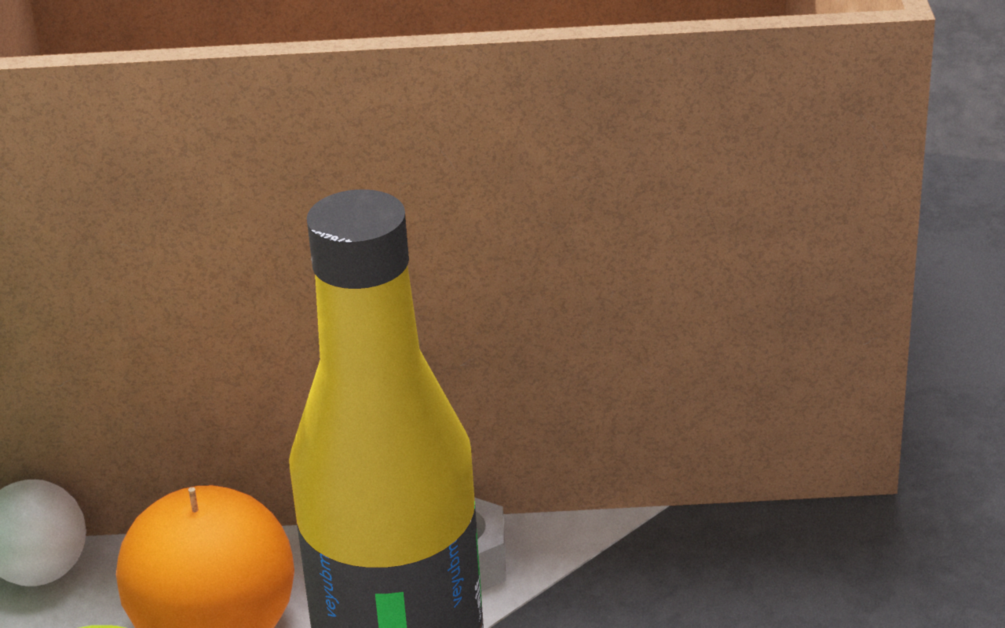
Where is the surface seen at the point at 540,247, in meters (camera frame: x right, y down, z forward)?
(0.015, -0.025, 0.799)

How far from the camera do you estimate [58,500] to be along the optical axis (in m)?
0.835

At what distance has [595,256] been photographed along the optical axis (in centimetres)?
80.1

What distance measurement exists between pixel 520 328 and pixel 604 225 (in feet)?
0.186

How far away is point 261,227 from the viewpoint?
31.10 inches

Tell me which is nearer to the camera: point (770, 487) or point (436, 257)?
point (436, 257)

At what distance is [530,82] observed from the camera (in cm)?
75.8

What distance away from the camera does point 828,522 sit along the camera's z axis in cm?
86.2

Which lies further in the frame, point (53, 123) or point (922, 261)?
point (922, 261)

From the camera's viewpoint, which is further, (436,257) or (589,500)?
(589,500)

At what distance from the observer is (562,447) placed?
0.854m

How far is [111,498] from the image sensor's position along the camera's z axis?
33.99 inches

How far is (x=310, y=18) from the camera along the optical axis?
3.486 feet

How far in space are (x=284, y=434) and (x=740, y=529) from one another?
0.191m

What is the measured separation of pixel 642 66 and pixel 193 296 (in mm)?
196

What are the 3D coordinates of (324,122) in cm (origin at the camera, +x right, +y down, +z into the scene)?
(-6.5, -7.0, 76.5)

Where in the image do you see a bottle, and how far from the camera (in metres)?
[379, 441], 0.658 metres

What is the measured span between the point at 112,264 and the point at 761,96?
9.98 inches
